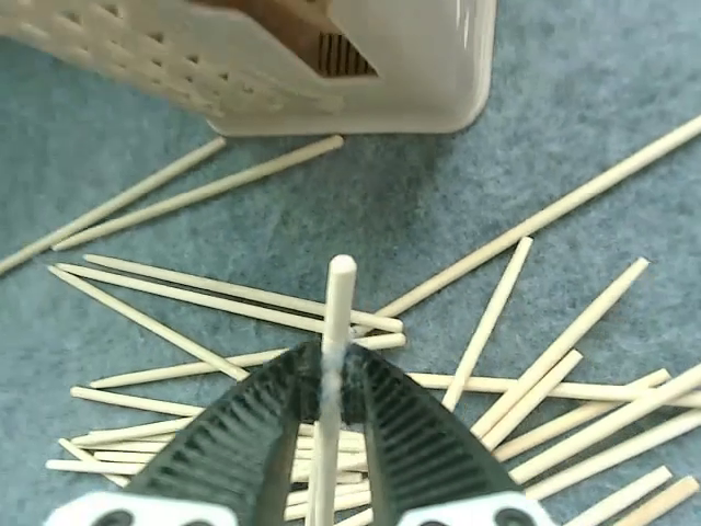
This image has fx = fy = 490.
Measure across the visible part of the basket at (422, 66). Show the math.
Physical size: about 15.5 cm
Opposite edges: (85, 68), (491, 68)
Size in pixels = 491 - 85 = 406 px
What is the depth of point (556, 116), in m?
0.199
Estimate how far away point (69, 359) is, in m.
0.295
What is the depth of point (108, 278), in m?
0.279
